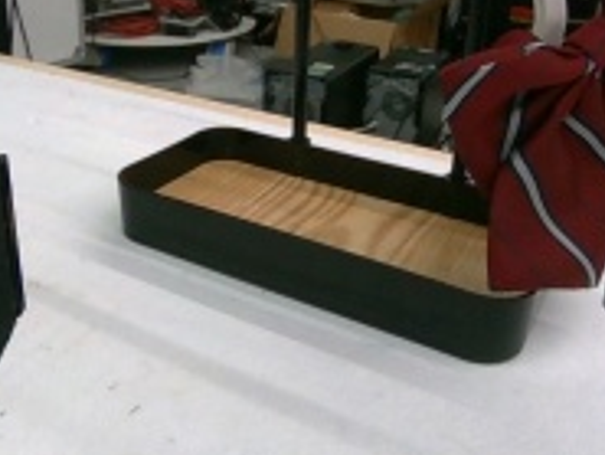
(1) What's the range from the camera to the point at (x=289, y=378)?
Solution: ~26.7 centimeters.
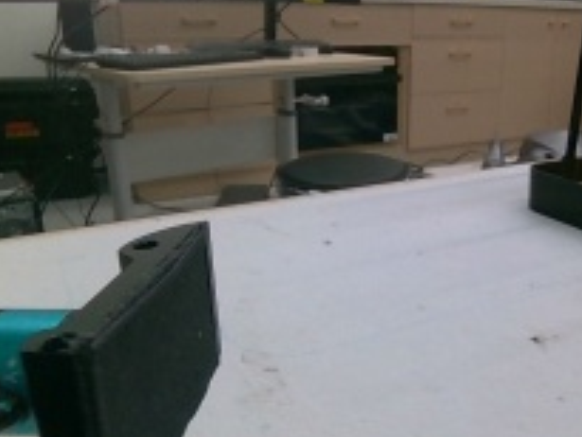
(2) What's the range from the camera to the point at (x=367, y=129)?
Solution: ~293.0 centimeters.
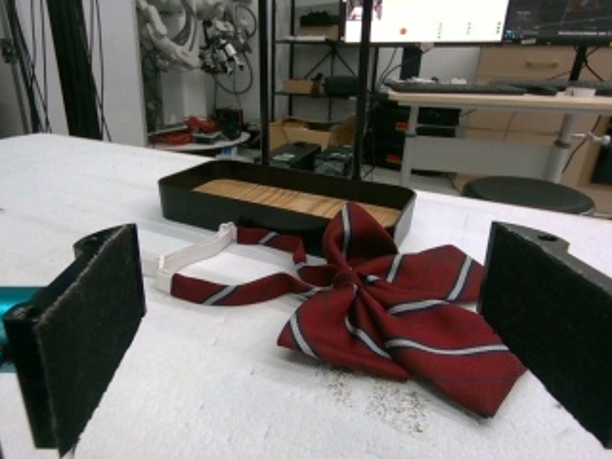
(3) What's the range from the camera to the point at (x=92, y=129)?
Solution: ~136.0 centimeters.
